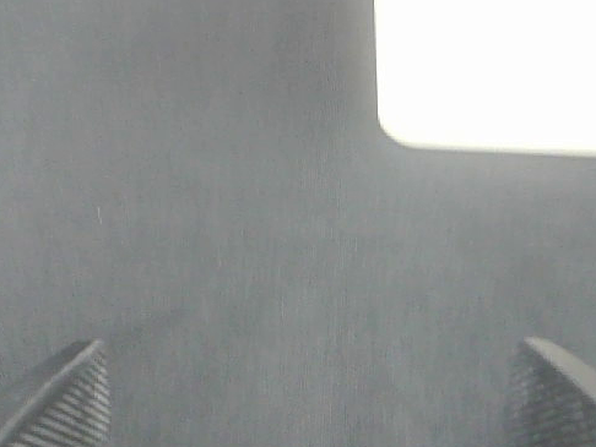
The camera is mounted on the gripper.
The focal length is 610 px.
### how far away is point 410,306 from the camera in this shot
Roughly 0.385 meters.

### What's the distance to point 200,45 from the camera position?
Roughly 0.527 meters.

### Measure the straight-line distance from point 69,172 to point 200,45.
Roughly 0.163 meters.

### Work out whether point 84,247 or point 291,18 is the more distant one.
Point 291,18.

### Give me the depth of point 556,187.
Roughly 0.444 meters.

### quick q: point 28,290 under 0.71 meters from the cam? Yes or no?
Yes.

